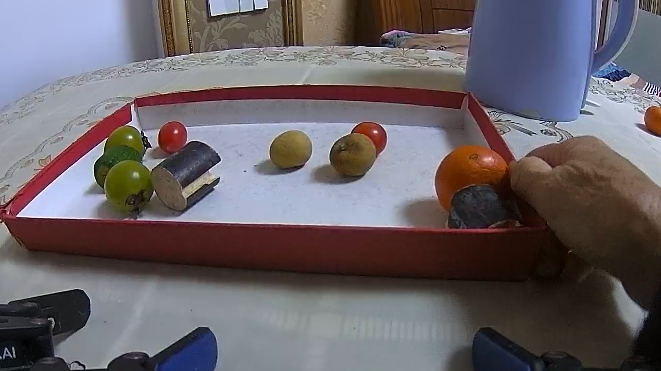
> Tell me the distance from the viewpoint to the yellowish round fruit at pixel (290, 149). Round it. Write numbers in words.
twenty-five centimetres
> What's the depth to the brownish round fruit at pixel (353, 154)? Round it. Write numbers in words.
twenty-four centimetres
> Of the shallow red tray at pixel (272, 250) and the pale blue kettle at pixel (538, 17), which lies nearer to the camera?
the shallow red tray
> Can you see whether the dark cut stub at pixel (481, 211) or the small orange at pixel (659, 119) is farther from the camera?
the small orange
